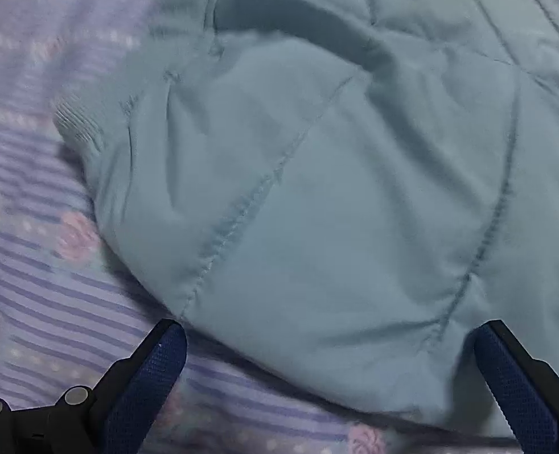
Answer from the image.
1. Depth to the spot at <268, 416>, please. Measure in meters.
About 0.102 m.
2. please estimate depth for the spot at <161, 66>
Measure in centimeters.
About 13.6 cm.
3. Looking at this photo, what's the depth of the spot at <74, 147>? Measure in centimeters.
About 12.0 cm.
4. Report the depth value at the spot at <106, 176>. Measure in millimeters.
About 108 mm.
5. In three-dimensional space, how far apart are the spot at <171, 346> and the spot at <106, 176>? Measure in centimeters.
About 5.9 cm.
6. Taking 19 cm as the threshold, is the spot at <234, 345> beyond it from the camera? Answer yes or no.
No.
